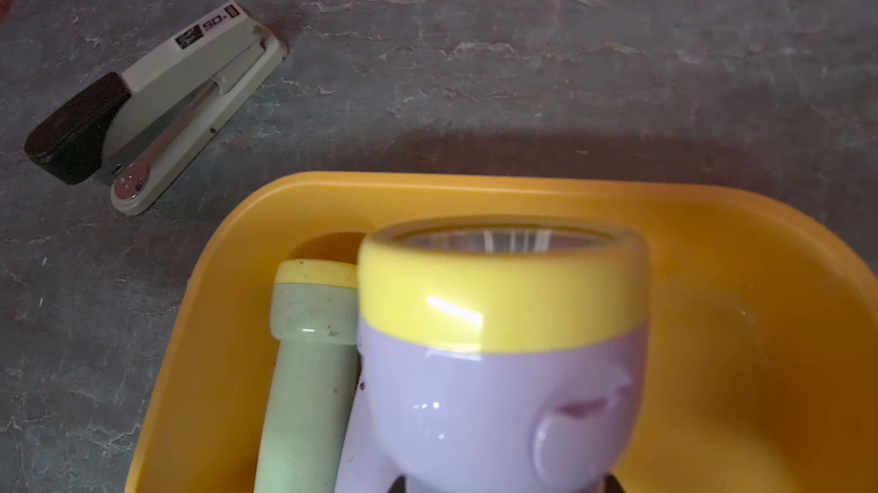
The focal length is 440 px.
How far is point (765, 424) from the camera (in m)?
0.17
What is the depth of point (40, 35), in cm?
40.0
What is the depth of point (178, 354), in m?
0.18
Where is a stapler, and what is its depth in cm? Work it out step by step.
Position in the image: (162, 101)
Opposite edges: (78, 183), (241, 6)
Apparent size = sqrt((241 - 78)^2 + (183 - 6)^2) = 241 px
Physical size ≈ 14.1 cm
Distance from the camera = focal length * physical size / apparent size = 440 * 14.1 / 241 = 25.7 cm
